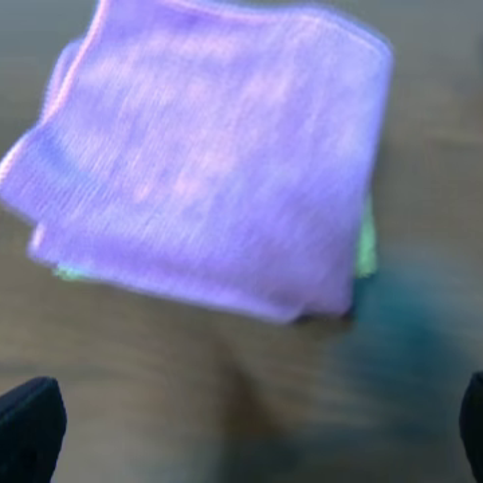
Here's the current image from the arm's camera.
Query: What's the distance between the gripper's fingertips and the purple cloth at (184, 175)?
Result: About 108mm straight-line.
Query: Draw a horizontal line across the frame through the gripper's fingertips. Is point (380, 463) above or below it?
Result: In the frame, point (380, 463) is below the gripper's fingertips.
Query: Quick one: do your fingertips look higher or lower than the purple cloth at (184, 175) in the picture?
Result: The fingertips are lower in the picture.
